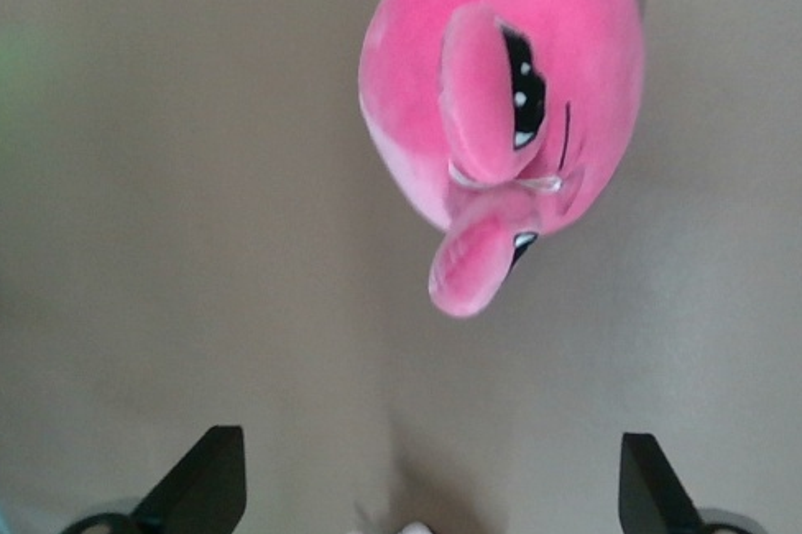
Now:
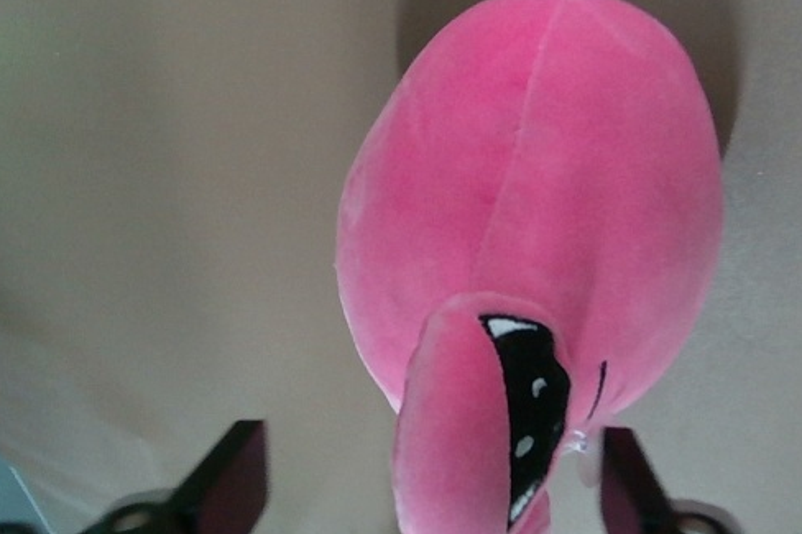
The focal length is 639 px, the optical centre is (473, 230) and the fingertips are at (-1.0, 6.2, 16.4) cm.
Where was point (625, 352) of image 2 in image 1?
[581, 100]
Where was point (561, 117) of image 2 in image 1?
out of view
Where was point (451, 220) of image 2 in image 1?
[456, 3]
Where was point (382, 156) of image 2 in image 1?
out of view
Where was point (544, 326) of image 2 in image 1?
[528, 46]
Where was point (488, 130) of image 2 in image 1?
out of view
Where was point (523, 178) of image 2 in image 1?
out of view
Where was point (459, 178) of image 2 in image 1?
out of view
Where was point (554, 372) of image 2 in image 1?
[535, 69]
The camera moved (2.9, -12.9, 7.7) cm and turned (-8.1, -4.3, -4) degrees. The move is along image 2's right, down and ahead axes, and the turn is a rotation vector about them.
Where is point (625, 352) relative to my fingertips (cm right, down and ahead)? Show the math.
Same point in image 1: (581, 100)
Lens distortion: small
Corrected for the turn = (581, 100) rotated by (8.1, 4.3, 4) degrees = (649, 10)
Parallax in y = 10 − 352 = -342 px
Pixels from centre = 10 − 230 = -220 px
Depth = (focal length × move down − pixels from centre × move ahead) / parallax = (639 × (-12.9) − (-220) × 7.7) / (-342) = (-8243.1 − (-1694)) / (-342) = -6549.1 / (-342) = 19.1 cm
Right of the camera = (x − centre x) × depth / focal length = (625 − 473) × 19.1 / 639 = 4.5 cm
Down from the camera = (y − centre y) × depth / focal length = (352 − 230) × 19.1 / 639 = 3.6 cm
Offset = (right, down, depth) − fingertips = (4.5, 3.6, 19.1) − (-1.0, 6.2, 16.4) = (5.5, -2.6, 2.7) cm
If I closed now, would that point be between the fingertips? no
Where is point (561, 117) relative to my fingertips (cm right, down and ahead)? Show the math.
Same point in image 1: out of view, so can't triangulate
Estimated depth ≈ 18.6 cm
Right of the camera = (x − centre x) × depth / focal length = (561 − 473) × 18.6 / 639 = 2.6 cm
Down from the camera = (y − centre y) × depth / focal length = (117 − 230) × 18.6 / 639 = -3.3 cm
Offset = (right, down, depth) − fingertips = (2.6, -3.3, 18.6) − (-1.0, 6.2, 16.4) = (3.6, -9.5, 2.2) cm
If I closed now, would that point be between the fingertips? no
